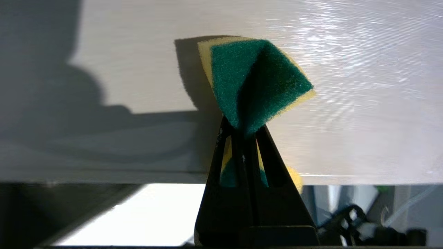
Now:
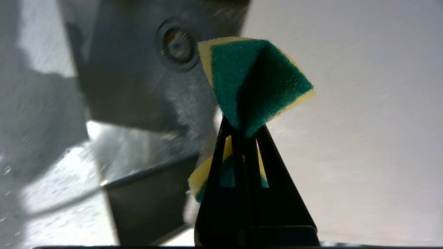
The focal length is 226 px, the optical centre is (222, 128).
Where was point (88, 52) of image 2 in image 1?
out of view
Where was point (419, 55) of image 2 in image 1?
out of view
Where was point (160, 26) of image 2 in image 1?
out of view
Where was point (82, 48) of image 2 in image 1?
out of view
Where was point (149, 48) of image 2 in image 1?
out of view
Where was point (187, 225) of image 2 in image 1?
[101, 210]
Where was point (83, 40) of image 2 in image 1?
out of view
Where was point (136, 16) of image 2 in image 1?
out of view
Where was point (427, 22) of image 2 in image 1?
out of view
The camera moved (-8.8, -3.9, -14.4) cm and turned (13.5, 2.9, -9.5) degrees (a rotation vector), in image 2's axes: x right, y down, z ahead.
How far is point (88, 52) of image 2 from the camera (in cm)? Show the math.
In image 1: out of view, so can't triangulate
Depth by eye ≈ 40.1 cm
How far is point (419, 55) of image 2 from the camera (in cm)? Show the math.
In image 1: out of view, so can't triangulate
Depth by eye ≈ 47.0 cm
